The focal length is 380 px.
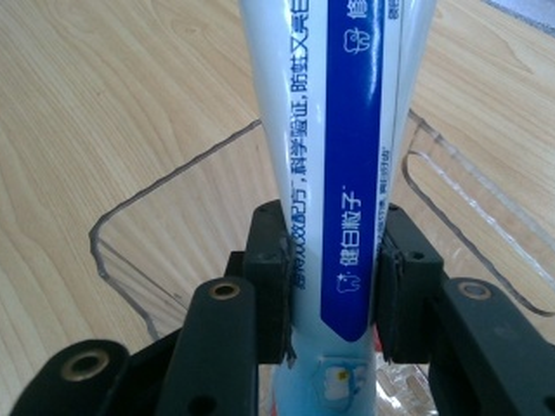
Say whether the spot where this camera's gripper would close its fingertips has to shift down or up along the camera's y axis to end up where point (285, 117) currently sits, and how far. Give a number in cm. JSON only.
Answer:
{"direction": "up", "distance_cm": 2.4}

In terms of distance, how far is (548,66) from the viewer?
0.859ft

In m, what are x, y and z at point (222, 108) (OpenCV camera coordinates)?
(-0.038, -0.070, 0.265)

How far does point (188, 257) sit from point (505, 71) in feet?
0.83

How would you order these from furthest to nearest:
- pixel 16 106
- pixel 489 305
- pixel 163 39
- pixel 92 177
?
pixel 163 39
pixel 16 106
pixel 92 177
pixel 489 305

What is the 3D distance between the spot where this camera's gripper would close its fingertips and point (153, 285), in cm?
12.7

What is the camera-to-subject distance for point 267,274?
0.243 feet

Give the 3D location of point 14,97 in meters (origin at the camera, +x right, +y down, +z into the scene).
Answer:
(-0.196, -0.083, 0.288)

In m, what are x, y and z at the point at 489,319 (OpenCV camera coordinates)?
(0.035, 0.019, 0.061)

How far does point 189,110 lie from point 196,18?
0.11 meters

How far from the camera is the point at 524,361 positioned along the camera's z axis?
0.05 meters

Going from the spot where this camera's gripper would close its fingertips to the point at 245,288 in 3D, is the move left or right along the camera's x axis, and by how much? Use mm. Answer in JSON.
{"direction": "left", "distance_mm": 19}

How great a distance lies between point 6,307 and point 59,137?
0.12 metres

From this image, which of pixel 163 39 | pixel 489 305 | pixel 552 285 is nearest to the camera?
pixel 489 305

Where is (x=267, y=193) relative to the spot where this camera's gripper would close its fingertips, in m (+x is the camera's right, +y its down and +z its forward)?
(-0.019, -0.015, 0.115)

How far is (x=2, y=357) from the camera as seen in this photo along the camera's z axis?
7.55 inches

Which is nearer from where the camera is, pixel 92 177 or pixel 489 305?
pixel 489 305

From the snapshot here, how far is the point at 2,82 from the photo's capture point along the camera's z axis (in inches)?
11.74

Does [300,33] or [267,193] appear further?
[267,193]

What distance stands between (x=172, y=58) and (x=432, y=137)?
20.4 cm

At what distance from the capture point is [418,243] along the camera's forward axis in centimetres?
7.9

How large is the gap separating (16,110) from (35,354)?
0.18 meters

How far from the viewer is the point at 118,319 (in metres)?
0.20

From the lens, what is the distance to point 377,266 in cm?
8.1

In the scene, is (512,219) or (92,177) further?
(92,177)

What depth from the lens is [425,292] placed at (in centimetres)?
7.3

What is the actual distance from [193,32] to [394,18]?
0.931 ft
